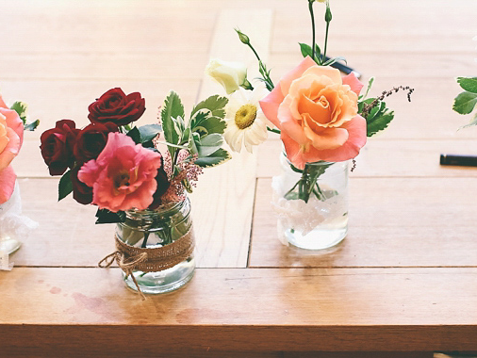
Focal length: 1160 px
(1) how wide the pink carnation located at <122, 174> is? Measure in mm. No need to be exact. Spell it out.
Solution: sixty-three millimetres
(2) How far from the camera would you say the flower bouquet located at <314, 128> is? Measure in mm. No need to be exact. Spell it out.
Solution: nine hundred ninety-six millimetres
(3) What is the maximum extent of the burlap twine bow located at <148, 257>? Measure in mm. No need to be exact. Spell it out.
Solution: eighty-eight millimetres
